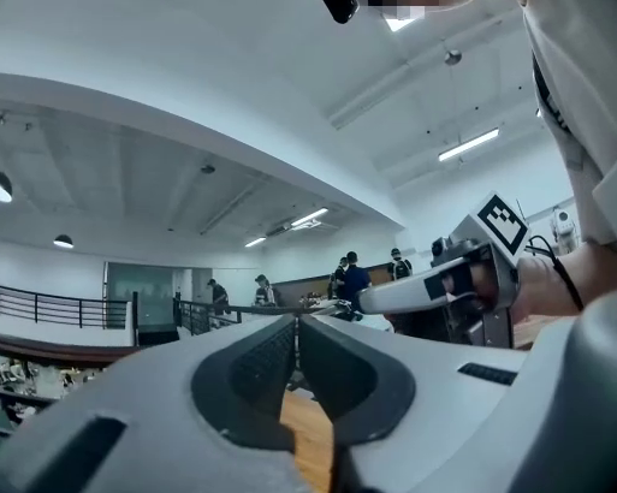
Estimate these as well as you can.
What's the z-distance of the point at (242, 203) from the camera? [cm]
440.7
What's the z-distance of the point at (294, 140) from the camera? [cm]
162.4
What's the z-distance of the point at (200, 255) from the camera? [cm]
572.6
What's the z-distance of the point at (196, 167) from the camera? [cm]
309.8
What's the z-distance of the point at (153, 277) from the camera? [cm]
499.5
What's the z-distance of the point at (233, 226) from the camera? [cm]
592.9
